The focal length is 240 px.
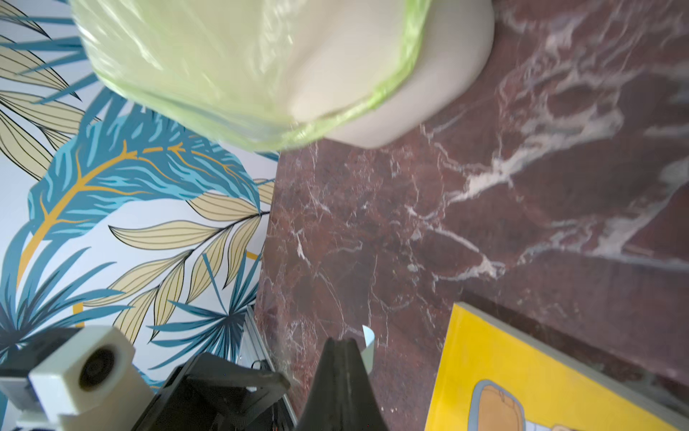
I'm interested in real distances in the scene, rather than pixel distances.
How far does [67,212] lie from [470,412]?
74.3cm

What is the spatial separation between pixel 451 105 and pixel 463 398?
0.23 metres

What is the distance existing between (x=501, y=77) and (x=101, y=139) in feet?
2.32

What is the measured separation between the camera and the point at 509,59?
19.6cm

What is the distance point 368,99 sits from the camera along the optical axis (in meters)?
0.18

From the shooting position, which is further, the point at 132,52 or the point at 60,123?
the point at 60,123

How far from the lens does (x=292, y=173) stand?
21.98 inches

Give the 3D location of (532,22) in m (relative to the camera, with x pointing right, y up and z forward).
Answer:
(0.148, 0.135, 0.185)

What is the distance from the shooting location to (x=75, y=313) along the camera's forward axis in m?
0.53

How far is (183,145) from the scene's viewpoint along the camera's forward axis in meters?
0.59

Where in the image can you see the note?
(368,347)

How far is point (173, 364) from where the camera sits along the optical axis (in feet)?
2.16

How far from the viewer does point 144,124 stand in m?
0.54

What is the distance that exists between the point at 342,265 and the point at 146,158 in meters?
0.52

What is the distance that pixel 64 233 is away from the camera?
501mm

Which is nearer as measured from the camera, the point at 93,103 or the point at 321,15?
the point at 321,15

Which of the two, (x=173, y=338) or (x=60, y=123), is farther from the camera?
(x=173, y=338)

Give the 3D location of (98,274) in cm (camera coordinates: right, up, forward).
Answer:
(-53.7, -13.2, 54.1)
